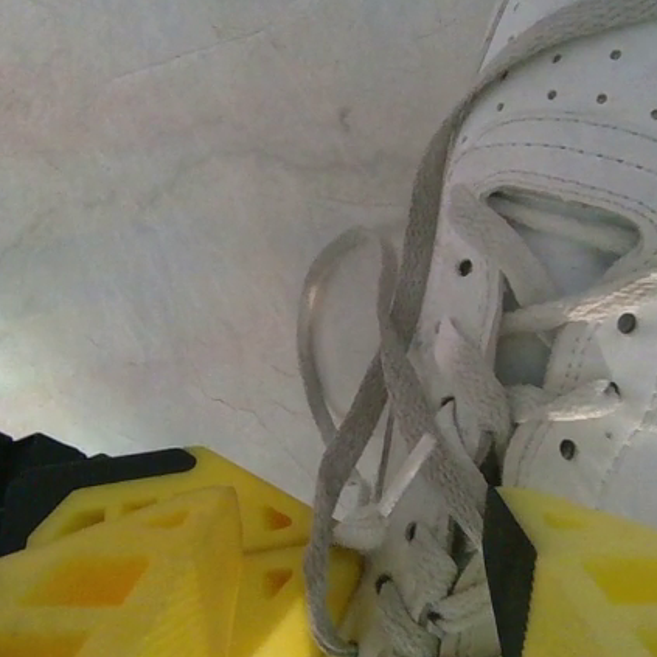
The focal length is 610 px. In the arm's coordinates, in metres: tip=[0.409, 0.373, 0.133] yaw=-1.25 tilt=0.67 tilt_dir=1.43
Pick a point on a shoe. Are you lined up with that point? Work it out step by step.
Shoe: pixel (617, 317)
Where the gripper would land if lowered straight down: (448, 451)
Error right in the image ≈ 0.024 m
Error up in the image ≈ 0.026 m
Image right, in the arm's axes = (cos(yaw), sin(yaw)) = (cos(-1.25), sin(-1.25)) = (0.315, -0.949)
Image up, in the arm's axes = (-sin(yaw), cos(yaw)) = (0.949, 0.315)
Move = error right × image right + error up × image up = 0.024 × (0.315, -0.949) + 0.026 × (0.949, 0.315) = (0.032, -0.015) m
New position = tip + move = (0.409, 0.373) + (0.032, -0.015) = (0.441, 0.358) m
Length of the move = √(0.032² + (-0.015)²) = 0.035 m
Lined up (within 0.02 m)? 0.035 ≥ 0.02, so no
